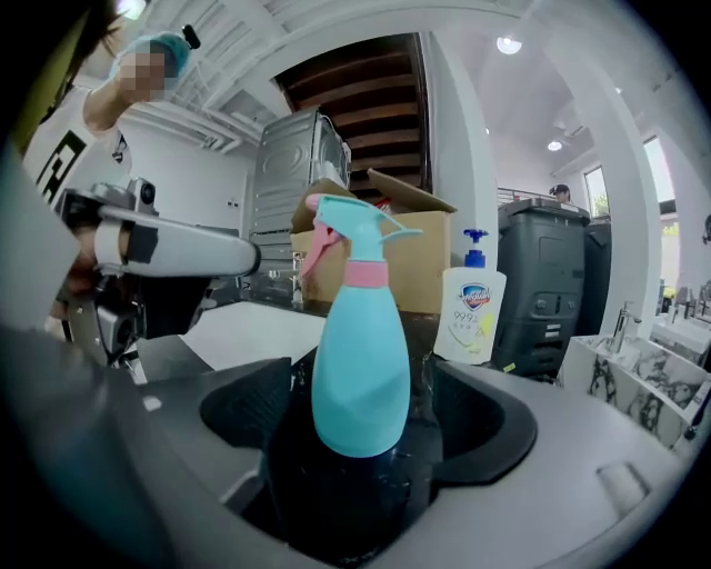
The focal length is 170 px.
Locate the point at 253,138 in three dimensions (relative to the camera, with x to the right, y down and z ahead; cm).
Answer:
(-137.0, -187.9, 159.1)

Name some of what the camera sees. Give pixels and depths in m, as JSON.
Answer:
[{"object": "bottle", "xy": [357, 358], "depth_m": 0.102}]

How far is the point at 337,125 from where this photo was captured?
1330mm

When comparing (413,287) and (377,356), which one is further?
(413,287)

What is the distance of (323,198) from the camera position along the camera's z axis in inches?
4.66

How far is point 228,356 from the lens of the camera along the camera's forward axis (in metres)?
0.221

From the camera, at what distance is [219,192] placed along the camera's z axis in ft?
5.936

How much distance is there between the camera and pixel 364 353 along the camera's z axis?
0.102 meters

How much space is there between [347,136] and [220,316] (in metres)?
2.050

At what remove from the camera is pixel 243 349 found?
252 mm

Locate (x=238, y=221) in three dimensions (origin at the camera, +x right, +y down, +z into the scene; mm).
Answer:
(-1836, -912, 2177)

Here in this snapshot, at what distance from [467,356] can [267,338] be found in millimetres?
359

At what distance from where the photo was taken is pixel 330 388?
0.349 ft

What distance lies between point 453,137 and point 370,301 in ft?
3.880

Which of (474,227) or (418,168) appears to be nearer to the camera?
(474,227)

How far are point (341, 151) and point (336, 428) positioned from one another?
1.455 meters

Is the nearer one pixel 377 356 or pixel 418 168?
pixel 377 356

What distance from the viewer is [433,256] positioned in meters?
0.423
